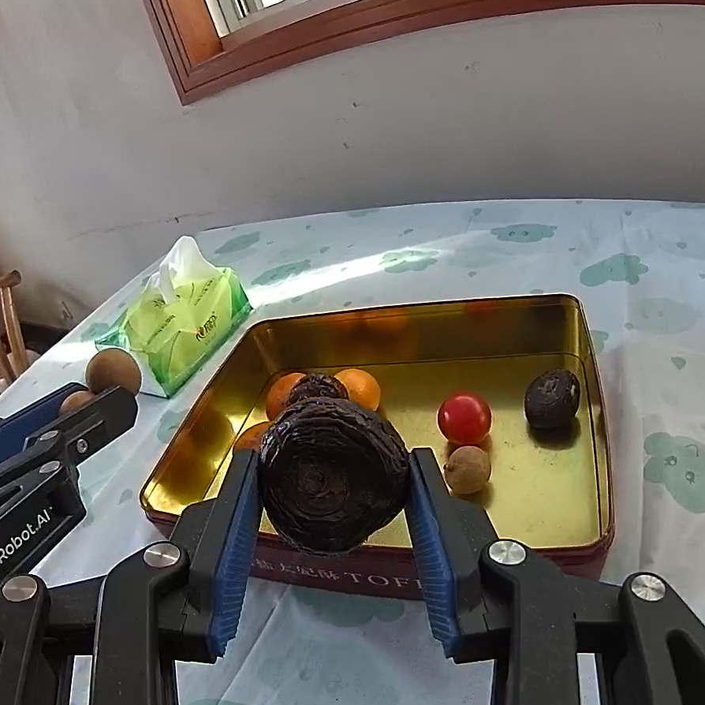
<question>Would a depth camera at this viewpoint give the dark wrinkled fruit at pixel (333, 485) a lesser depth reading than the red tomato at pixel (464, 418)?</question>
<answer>Yes.</answer>
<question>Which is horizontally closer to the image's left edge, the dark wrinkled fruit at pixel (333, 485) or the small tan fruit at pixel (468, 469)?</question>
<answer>The dark wrinkled fruit.</answer>
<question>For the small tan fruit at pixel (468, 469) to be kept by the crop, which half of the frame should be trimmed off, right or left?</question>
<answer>Left.</answer>
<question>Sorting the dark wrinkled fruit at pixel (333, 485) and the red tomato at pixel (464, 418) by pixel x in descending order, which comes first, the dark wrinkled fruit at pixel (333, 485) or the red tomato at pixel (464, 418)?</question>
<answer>The red tomato.</answer>
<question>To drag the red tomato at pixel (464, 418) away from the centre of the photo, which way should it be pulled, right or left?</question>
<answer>Right.</answer>
